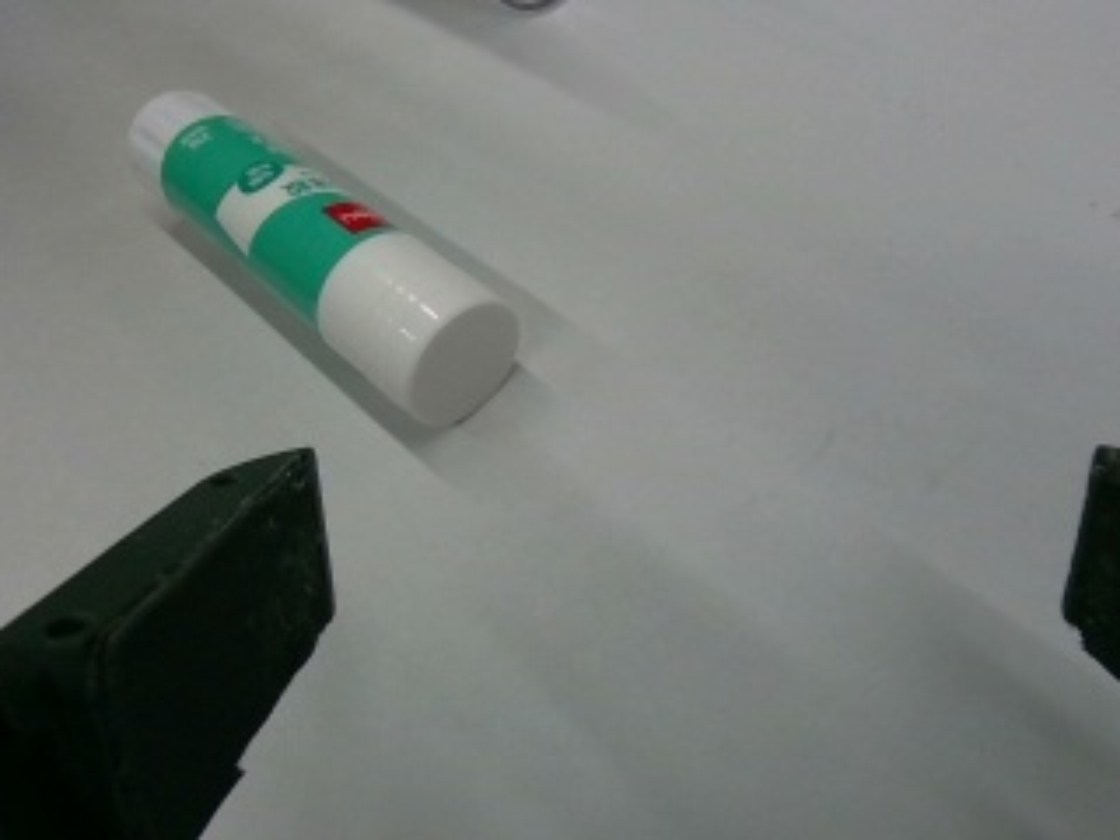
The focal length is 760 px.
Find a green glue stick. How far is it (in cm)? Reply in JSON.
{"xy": [418, 323], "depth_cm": 12.5}
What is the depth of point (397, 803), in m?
0.111
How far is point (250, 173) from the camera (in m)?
0.145
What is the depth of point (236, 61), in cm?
20.7
